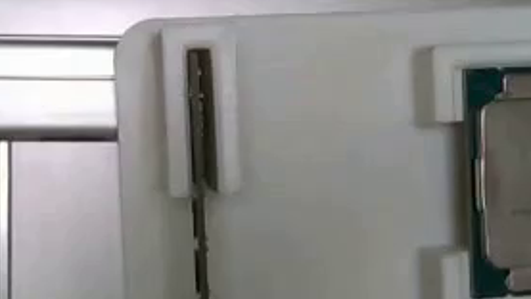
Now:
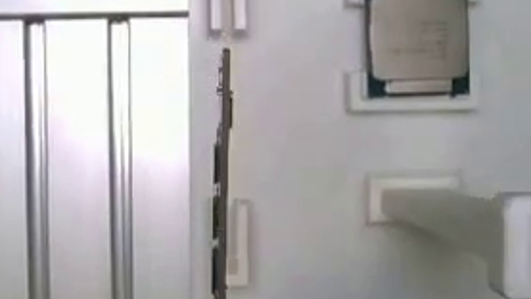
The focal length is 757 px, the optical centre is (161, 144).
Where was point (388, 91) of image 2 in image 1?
[511, 287]
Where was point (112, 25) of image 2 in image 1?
out of view
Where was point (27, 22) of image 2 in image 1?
out of view
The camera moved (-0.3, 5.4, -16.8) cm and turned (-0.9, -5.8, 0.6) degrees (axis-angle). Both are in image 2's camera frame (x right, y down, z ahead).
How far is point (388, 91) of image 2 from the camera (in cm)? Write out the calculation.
Match in image 1: (511, 287)
Lens distortion: small
With the camera's turn undone = (511, 287) rotated by (0.9, 5.8, -0.6) degrees = (609, 278)
Disparity in x = 609 - 388 = 221 px
Pixels from centre = 609 - 161 = 448 px
Depth = (focal length * move right - pixels from centre * move ahead) / disparity = (757 * (-0.3) - 448 * (-16.8)) / 221 = (-227.1 - (-7526.4)) / 221 = 7299.3 / 221 = 33.0 cm
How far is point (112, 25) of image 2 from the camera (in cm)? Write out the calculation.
Match in image 1: out of view, so can't triangulate
Estimated depth: about 35.1 cm
